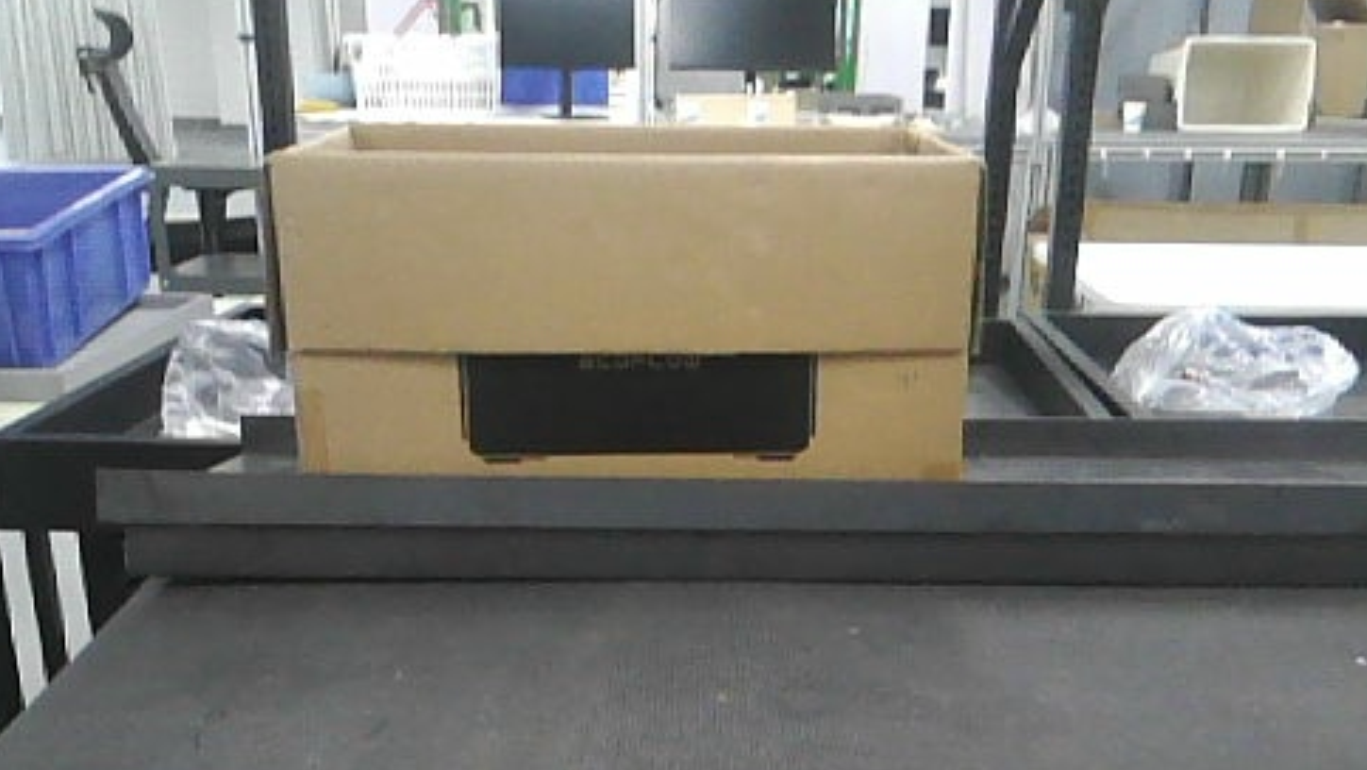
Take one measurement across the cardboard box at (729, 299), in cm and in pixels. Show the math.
Real size ≈ 44.8 cm
Edge pixels: (286, 296), (968, 302)
Size in pixels = √((968 - 286)² + (302 - 296)²) = 682 px
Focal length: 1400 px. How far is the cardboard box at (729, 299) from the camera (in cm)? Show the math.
Depth = focal length · real size / size in pixels = 1400 · 44.8 / 682 = 92.0 cm
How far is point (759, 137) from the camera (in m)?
1.069
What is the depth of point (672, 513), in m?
0.947
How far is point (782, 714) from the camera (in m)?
0.798
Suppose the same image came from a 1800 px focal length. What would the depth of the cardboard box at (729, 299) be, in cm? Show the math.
Depth = focal length · real size / size in pixels = 1800 · 44.8 / 682 = 118.2 cm
